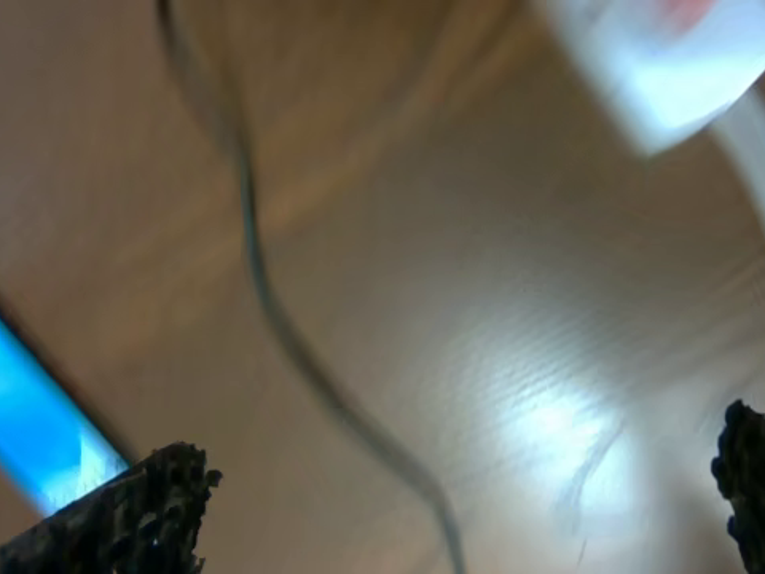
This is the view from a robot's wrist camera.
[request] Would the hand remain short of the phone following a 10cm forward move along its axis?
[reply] Yes
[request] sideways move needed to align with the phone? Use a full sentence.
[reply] The left/right displacement of the phone relative to the tool tip is 26.0cm to the left.
